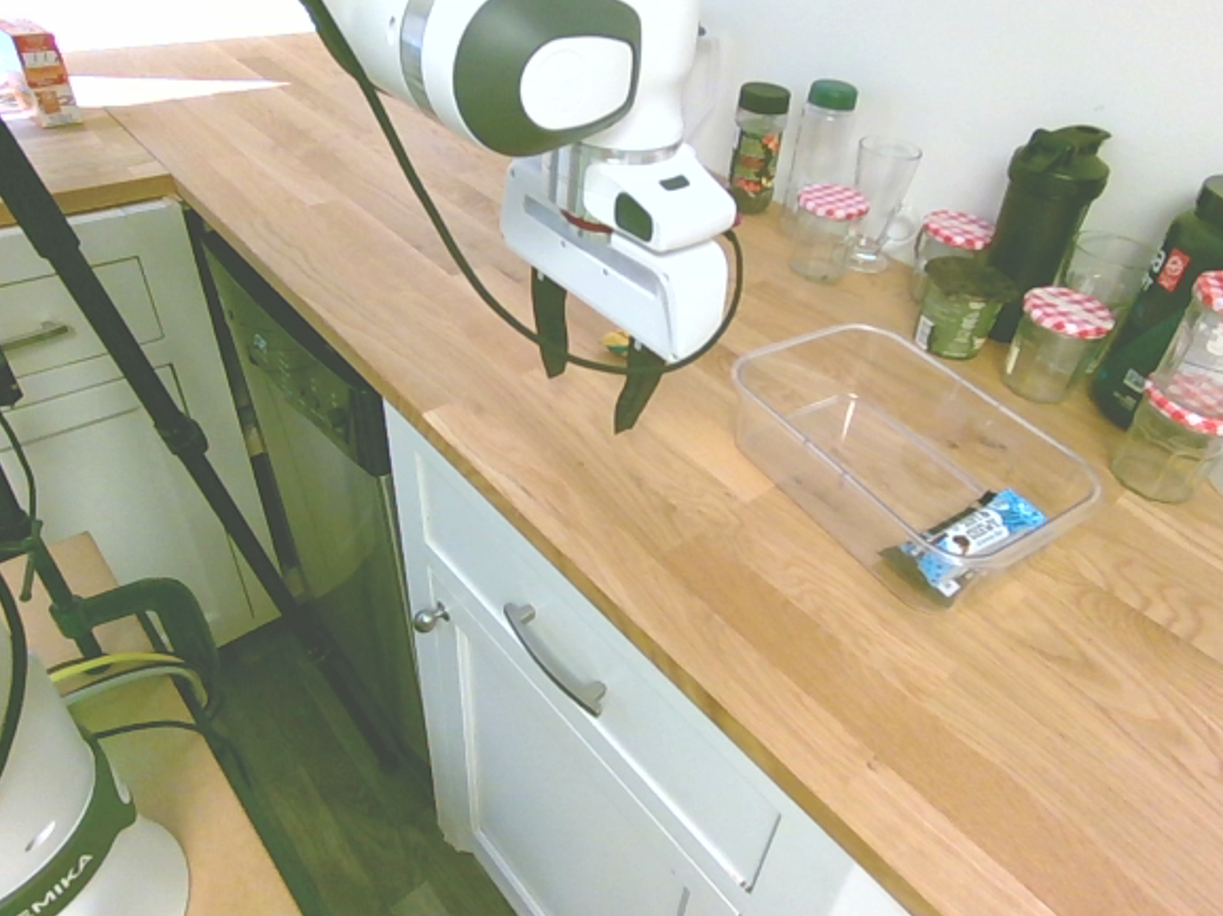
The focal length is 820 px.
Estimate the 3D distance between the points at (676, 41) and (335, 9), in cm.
18.2
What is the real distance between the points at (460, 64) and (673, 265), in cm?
16.6
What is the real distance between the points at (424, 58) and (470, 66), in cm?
3.5
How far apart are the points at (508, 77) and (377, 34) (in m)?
0.091
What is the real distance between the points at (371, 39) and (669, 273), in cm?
20.4
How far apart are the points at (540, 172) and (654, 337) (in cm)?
14.4
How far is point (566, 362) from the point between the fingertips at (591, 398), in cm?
4.2
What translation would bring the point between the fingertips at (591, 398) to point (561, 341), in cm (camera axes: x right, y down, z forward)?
-2.4, -4.6, 0.1
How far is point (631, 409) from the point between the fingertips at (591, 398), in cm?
5.8
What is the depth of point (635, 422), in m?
0.630
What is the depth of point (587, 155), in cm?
49.2
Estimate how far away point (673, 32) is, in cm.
45.7
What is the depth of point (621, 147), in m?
0.487
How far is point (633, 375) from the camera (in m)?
0.586
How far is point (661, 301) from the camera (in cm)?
52.5
